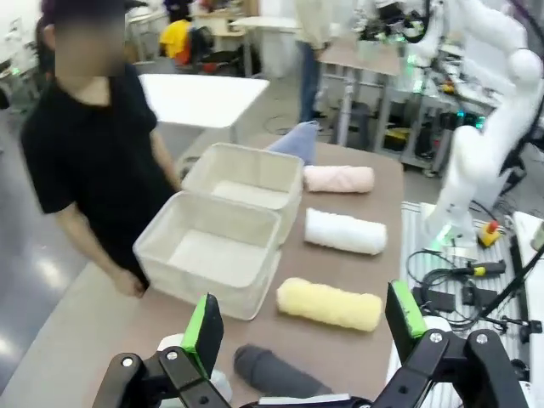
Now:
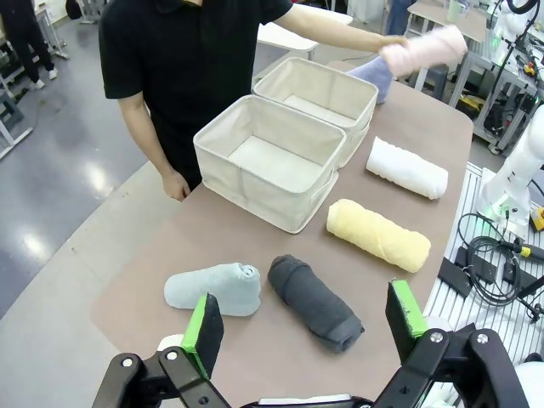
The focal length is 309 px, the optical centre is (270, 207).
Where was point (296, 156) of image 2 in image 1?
[236, 242]
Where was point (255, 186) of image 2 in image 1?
[202, 286]
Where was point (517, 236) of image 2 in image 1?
[468, 259]
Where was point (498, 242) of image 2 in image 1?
[450, 271]
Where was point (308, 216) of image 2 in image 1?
[259, 301]
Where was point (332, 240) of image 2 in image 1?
[287, 318]
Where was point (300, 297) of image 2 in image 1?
[268, 382]
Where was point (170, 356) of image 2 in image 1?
on the gripper
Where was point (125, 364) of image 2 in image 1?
on the gripper
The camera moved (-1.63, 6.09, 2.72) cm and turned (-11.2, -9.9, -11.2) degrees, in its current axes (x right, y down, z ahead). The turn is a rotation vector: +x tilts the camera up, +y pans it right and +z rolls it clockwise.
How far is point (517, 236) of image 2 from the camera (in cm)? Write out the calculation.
Same point in image 1: (468, 259)
Lens distortion: too large to triangulate
Depth by eye ≈ 78.2 cm
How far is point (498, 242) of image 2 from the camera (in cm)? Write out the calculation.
Same point in image 1: (450, 271)
Lens distortion: too large to triangulate
Depth by eye ≈ 78.2 cm
